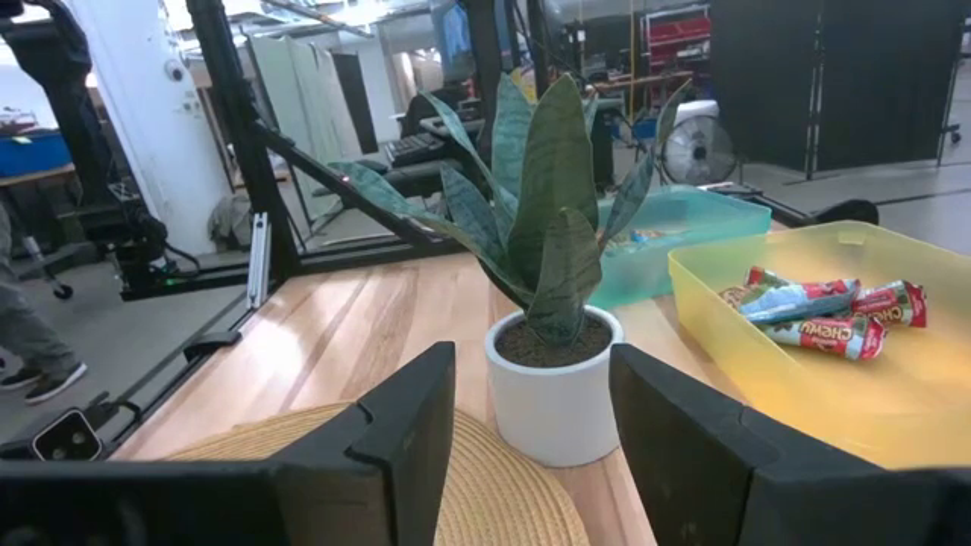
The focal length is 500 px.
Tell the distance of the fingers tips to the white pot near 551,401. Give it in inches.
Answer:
7.9 inches.
